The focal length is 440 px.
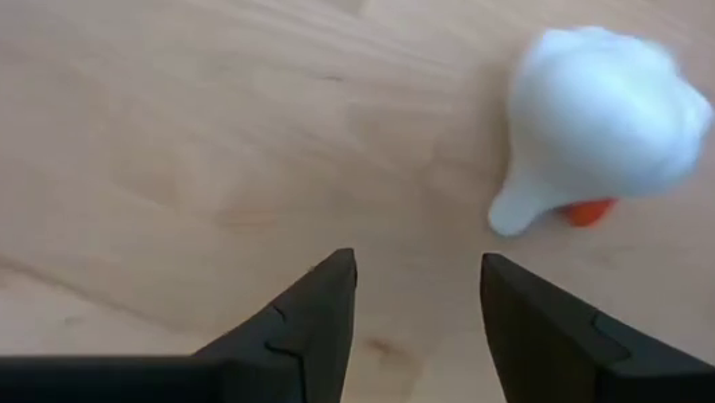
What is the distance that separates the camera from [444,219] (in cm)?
16.7

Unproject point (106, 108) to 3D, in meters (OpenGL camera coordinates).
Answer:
(-0.093, 0.035, -0.166)

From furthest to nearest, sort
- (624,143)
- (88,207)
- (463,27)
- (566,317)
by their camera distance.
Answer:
1. (88,207)
2. (463,27)
3. (624,143)
4. (566,317)

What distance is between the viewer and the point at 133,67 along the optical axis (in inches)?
6.40

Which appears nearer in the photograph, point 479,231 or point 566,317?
point 566,317

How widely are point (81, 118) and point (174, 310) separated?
8.2 cm

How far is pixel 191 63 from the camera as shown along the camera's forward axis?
0.161 metres

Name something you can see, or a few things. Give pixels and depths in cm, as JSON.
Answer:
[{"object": "garlic bulb", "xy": [605, 120], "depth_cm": 10.5}]

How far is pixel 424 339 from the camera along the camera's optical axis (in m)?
0.177

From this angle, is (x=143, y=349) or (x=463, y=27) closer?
(x=463, y=27)

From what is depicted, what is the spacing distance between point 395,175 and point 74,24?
5.07 inches

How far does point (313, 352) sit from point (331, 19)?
12.6cm

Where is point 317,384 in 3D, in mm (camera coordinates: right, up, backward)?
(-6, -28, -67)

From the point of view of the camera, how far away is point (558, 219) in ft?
0.537

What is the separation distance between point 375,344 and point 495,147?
93 mm

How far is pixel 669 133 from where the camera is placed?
10.1cm

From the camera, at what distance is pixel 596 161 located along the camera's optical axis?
0.109 m

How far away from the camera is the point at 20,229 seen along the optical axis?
0.586ft
